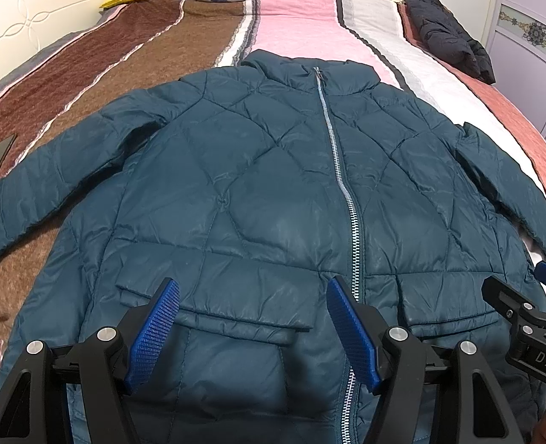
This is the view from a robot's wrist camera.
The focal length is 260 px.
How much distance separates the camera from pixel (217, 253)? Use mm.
193 mm
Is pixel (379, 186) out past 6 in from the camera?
yes
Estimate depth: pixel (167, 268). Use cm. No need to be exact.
18 cm
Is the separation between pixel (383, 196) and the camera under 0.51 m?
yes
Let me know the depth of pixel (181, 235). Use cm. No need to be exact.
20 cm
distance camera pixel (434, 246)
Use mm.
213 mm
